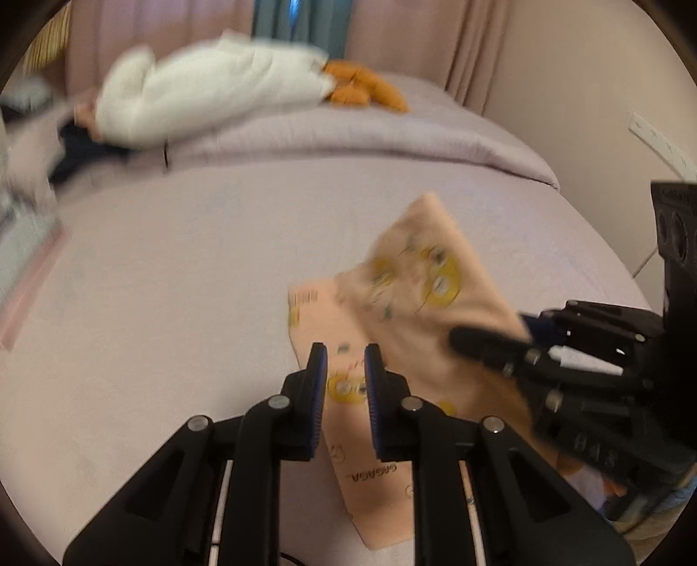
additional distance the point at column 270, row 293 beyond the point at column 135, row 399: 0.096 m
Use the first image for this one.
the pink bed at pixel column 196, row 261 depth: 0.267 m
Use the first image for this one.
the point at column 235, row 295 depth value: 0.249 m
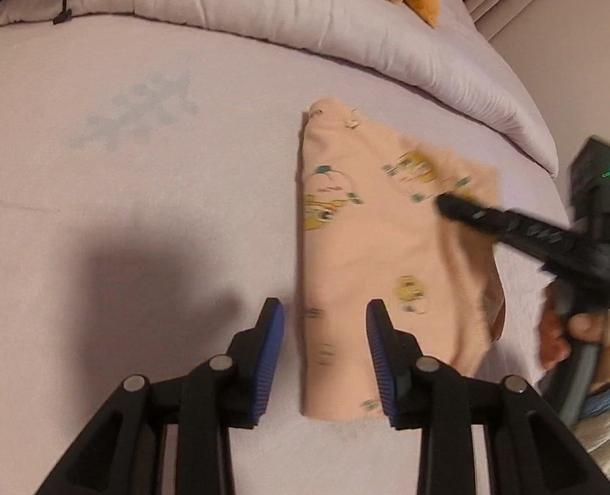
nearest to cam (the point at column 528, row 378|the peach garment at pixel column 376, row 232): the peach garment at pixel column 376, row 232
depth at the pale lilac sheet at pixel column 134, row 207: 0.155 m
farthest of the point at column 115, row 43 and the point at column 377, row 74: the point at column 377, row 74
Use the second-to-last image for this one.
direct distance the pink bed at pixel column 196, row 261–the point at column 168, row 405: 0.163 m
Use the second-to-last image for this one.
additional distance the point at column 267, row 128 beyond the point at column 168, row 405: 0.252 m
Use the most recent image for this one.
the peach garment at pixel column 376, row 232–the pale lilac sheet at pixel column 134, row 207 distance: 0.160 m
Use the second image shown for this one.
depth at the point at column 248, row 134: 0.211 m
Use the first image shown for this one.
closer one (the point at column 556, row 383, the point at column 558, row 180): the point at column 556, row 383
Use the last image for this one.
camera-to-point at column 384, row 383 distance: 0.082 m
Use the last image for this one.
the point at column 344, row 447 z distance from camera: 0.159 m
